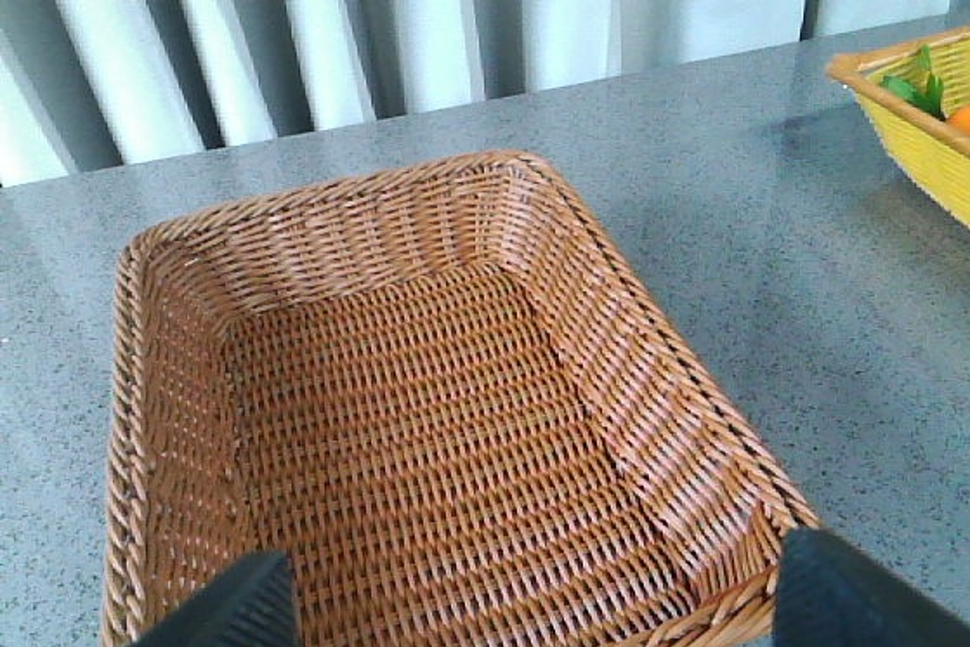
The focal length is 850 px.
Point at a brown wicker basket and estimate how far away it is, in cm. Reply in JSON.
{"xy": [406, 380], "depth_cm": 44.4}
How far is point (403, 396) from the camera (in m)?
0.437
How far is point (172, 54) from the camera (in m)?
0.636
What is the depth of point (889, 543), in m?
0.372
